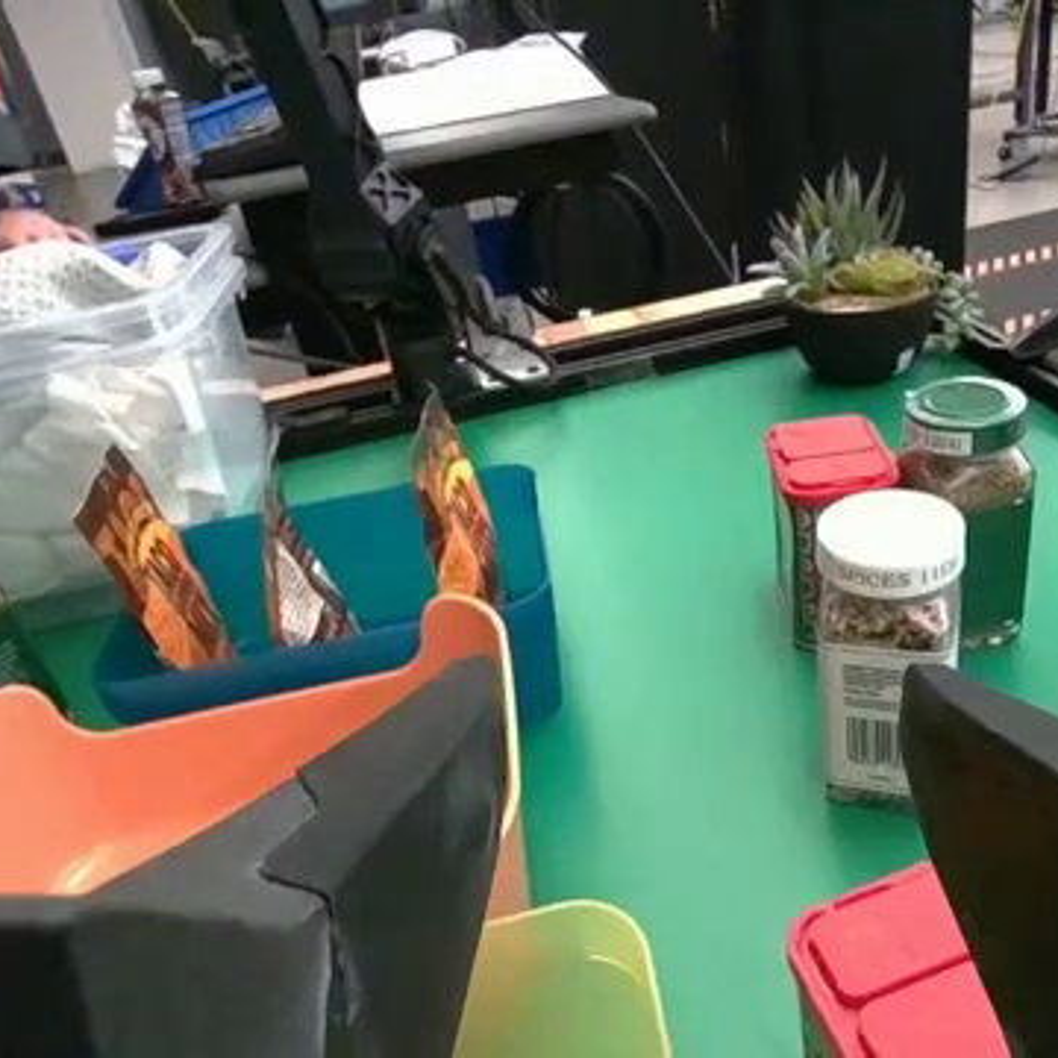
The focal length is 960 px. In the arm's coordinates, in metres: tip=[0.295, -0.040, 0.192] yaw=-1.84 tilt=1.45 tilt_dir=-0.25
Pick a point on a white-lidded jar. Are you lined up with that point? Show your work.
White-lidded jar: at (891, 530)
Spot straight below the gripper: below the image
Error right in the image ≈ 0.061 m
Error up in the image ≈ 0.173 m
Image right, in the arm's axes = (cos(yaw), sin(yaw)) = (cos(-1.84), sin(-1.84)) = (-0.266, -0.964)
Image up, in the arm's axes = (-sin(yaw), cos(yaw)) = (0.964, -0.266)
Move = error right × image right + error up × image up = 0.061 × (-0.266, -0.964) + 0.173 × (0.964, -0.266) = (0.151, -0.105) m
Target = tip + move = (0.295, -0.040) + (0.151, -0.105) = (0.446, -0.145) m
Length of the move = √(0.151² + (-0.105)²) = 0.184 m
Lined up (within 0.02 m)? 0.184 ≥ 0.02, so no
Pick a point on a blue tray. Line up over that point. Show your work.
Blue tray: at (362, 530)
Spot straight below the gripper: below the image
Error right in the image ≈ -0.161 m
Error up in the image ≈ 0.333 m
Image right, in the arm's axes = (cos(yaw), sin(yaw)) = (cos(-1.84), sin(-1.84)) = (-0.266, -0.964)
Image up, in the arm's axes = (-sin(yaw), cos(yaw)) = (0.964, -0.266)
Move = error right × image right + error up × image up = -0.161 × (-0.266, -0.964) + 0.333 × (0.964, -0.266) = (0.364, 0.067) m
Target = tip + move = (0.295, -0.040) + (0.364, 0.067) = (0.659, 0.027) m
Length of the move = √(0.364² + 0.067²) = 0.370 m
Lined up to begin with (within 0.02 m)? 0.370 ≥ 0.02, so no
